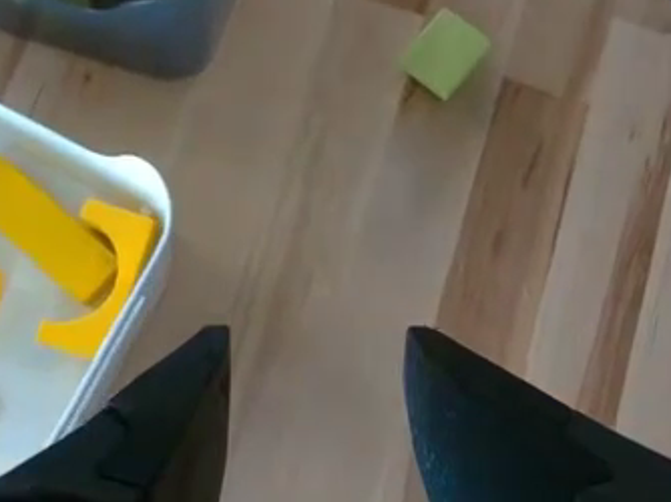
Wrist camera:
Prompt: What does the small green block @ <442, 53> measure across?
Response: 3.2 centimeters.

Prompt: Where along the depth axis is the small green block @ <442, 53>, counting from the camera?
Response: 30.0 centimeters.

